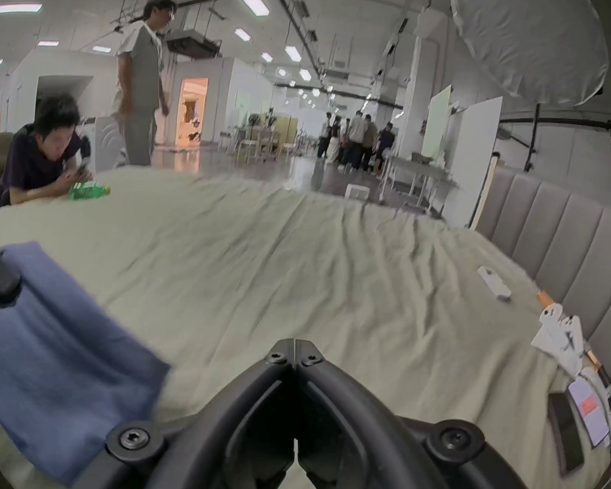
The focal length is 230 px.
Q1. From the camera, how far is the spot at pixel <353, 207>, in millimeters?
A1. The spot at pixel <353, 207> appears at a camera distance of 894 mm.

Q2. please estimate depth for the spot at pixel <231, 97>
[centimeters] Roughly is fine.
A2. The spot at pixel <231, 97> sits 604 cm from the camera.

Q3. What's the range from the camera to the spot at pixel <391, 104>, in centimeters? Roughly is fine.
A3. The spot at pixel <391, 104> is at a depth of 623 cm.

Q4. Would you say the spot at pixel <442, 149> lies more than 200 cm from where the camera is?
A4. Yes.

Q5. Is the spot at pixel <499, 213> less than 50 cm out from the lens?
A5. No.

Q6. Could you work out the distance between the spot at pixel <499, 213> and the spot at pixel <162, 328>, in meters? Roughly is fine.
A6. The spot at pixel <162, 328> lies at a distance from the spot at pixel <499, 213> of about 1.19 m.

